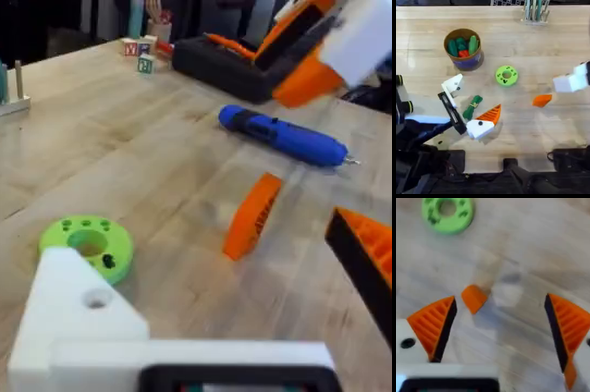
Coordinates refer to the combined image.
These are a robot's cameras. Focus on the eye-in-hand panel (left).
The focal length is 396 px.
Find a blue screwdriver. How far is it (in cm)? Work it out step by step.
Position in the image: (280, 138)
Opposite edges: (217, 116), (346, 158)
Apparent size = √((346 - 217)² + (158 - 116)²) = 136 px
Physical size ≈ 20.9 cm
Depth = focal length × physical size / apparent size = 396 × 20.9 / 136 = 60.9 cm
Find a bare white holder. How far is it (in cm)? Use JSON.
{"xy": [78, 316], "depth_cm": 10.4}
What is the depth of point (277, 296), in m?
0.385
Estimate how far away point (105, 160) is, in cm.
53.8
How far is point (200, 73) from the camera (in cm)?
83.7
